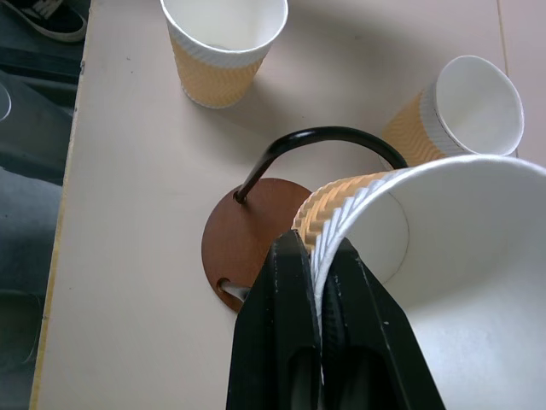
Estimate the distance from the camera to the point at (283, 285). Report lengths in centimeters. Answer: The depth of the point at (283, 285) is 6.6 centimetres.
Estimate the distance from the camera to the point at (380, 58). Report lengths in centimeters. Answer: The depth of the point at (380, 58) is 32.6 centimetres.
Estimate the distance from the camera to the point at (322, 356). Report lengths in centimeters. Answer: The depth of the point at (322, 356) is 6.5 centimetres.
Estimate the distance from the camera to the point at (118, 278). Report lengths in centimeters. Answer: The depth of the point at (118, 278) is 23.3 centimetres.
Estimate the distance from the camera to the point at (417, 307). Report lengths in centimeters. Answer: The depth of the point at (417, 307) is 13.3 centimetres.
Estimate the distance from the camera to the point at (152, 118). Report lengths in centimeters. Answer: The depth of the point at (152, 118) is 25.8 centimetres.
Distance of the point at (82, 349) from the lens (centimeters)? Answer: The point at (82, 349) is at a depth of 22.0 centimetres.
